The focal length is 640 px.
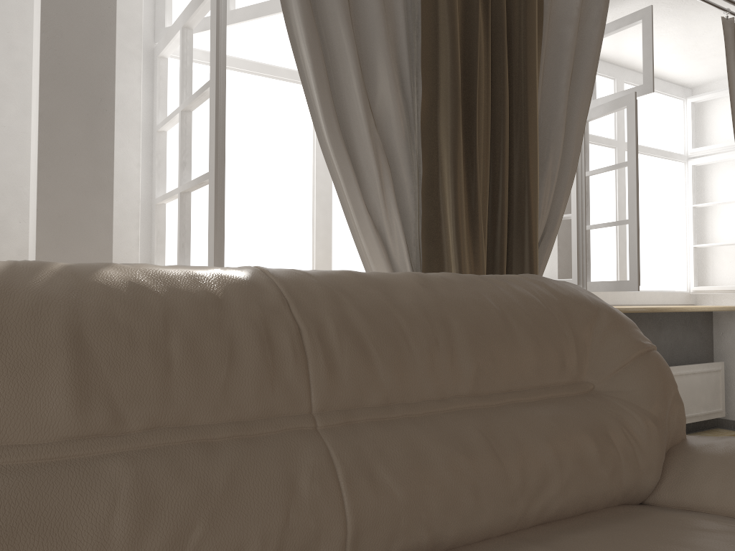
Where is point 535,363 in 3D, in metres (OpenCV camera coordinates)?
(0.32, 0.17, 1.20)

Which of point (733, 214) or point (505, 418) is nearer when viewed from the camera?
point (505, 418)

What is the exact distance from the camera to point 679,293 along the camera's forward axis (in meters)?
4.24

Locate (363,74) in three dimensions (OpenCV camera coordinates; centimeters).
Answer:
(-1, -62, 198)

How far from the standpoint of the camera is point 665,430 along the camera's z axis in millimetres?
1254

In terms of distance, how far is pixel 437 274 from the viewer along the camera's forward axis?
1342 mm

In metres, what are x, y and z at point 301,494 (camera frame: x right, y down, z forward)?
(-0.09, 0.28, 0.82)

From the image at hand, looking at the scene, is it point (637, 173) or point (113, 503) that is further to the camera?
point (637, 173)

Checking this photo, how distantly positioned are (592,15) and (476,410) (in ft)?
6.75

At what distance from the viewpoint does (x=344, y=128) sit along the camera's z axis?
1.94 metres

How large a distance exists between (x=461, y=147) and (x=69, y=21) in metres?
1.19

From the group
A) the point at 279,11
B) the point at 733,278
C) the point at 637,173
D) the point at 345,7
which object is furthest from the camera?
the point at 733,278

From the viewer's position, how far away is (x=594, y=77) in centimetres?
254

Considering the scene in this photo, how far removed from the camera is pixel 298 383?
0.93 meters

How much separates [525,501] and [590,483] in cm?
16

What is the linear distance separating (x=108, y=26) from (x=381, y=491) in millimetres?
1630

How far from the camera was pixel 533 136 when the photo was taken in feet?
7.10

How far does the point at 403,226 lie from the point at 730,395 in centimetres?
321

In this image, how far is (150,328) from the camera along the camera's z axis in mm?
853

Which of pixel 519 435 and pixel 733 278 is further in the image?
pixel 733 278

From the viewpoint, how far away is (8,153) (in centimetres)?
204

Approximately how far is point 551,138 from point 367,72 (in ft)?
2.60

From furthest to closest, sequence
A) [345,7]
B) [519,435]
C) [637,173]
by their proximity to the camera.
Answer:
[637,173] > [345,7] > [519,435]
